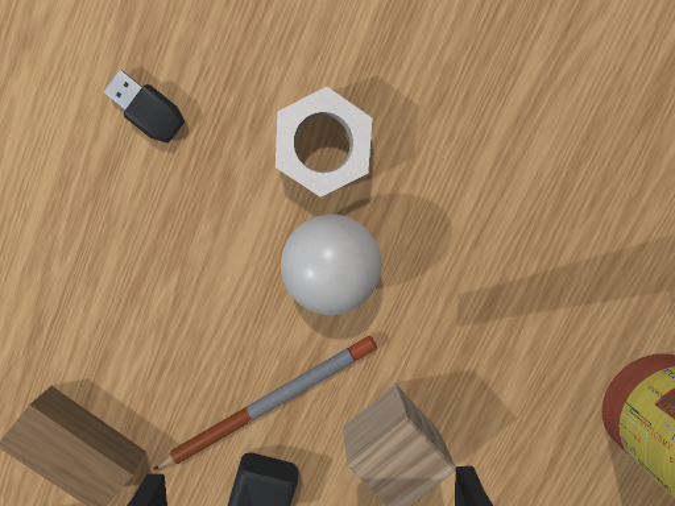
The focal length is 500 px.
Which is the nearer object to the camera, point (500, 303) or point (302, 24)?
point (302, 24)

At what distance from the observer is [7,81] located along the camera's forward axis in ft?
0.70

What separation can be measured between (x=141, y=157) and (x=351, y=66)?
0.10 meters

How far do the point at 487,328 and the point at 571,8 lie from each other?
0.489ft

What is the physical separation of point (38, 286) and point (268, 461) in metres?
0.14

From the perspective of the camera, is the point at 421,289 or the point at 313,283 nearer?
the point at 313,283

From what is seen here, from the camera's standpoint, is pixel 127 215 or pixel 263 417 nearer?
pixel 127 215

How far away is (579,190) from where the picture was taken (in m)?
0.23

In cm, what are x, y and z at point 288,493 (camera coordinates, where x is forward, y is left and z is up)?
(23.4, 2.3, -11.4)

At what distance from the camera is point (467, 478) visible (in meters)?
0.13

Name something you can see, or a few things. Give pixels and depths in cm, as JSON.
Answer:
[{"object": "charger", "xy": [264, 481], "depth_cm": 23.3}, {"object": "block", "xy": [396, 449], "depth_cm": 21.5}, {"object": "pen", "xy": [269, 402], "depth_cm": 23.8}, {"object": "ball", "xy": [331, 264], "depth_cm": 19.0}, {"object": "USB stick", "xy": [145, 107], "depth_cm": 20.8}, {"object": "nut", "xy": [332, 107], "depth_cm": 20.0}]

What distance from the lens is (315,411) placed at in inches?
9.74

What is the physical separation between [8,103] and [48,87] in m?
0.02

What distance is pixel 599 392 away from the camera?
0.25m

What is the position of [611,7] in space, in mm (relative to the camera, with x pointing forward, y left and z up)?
(218, -120, 108)

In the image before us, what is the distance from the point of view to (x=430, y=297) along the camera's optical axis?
0.784 ft

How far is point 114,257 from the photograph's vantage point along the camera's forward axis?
0.749 ft

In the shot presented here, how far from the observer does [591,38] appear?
0.721 feet
